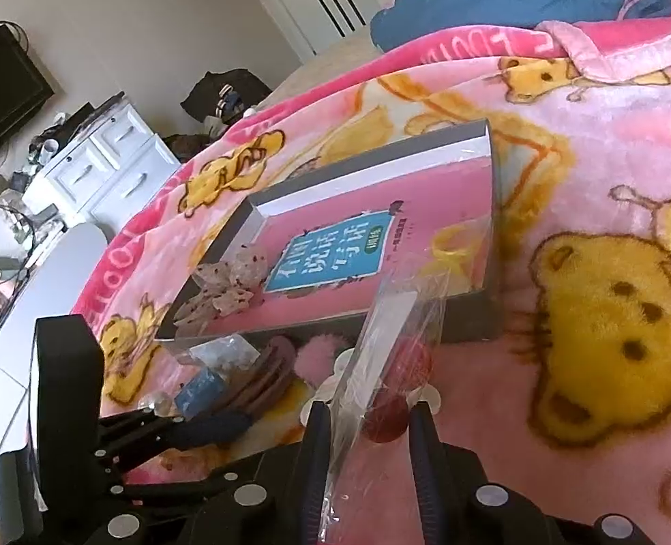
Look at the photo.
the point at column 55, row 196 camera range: 1.3 metres
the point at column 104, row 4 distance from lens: 1.7 metres
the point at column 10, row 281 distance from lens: 1.2 metres
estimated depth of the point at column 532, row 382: 0.2 metres
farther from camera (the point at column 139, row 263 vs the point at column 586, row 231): the point at column 139, row 263
